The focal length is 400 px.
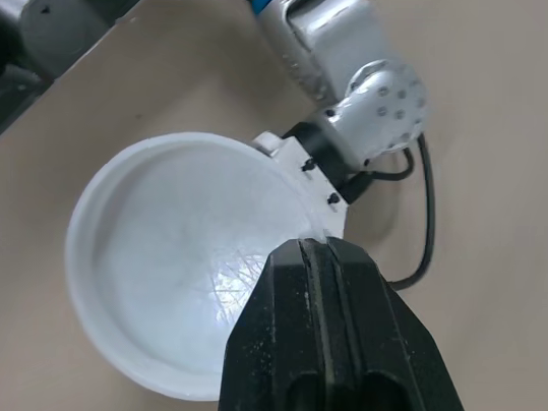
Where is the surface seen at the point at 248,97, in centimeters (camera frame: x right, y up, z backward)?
(-1.9, 8.1, -30.0)

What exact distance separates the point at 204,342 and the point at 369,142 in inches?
6.88

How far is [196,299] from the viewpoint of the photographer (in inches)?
4.24

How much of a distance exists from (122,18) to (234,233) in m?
0.25

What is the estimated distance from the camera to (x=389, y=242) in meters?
0.31

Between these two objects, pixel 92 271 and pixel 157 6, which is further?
pixel 157 6

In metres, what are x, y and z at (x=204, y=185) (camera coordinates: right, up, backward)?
(-0.018, 0.005, -0.106)

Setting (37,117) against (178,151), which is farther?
(37,117)

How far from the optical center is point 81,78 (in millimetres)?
277

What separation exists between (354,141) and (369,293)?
182mm

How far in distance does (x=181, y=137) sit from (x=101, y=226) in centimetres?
2.9

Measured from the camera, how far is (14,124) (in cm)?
26.3

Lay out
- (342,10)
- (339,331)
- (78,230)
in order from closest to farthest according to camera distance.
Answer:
1. (339,331)
2. (78,230)
3. (342,10)

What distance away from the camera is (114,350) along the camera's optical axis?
0.10 meters

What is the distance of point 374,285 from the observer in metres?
0.07

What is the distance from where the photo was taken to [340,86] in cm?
24.1

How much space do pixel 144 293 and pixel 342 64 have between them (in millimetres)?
187

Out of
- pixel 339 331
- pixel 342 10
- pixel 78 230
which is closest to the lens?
pixel 339 331

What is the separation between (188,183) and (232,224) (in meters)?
0.02

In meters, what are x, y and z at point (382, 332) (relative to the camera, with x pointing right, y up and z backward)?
(0.017, -0.020, -0.062)

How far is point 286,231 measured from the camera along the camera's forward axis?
0.11 m

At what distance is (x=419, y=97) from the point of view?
24.7cm

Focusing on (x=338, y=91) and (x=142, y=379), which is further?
(x=338, y=91)
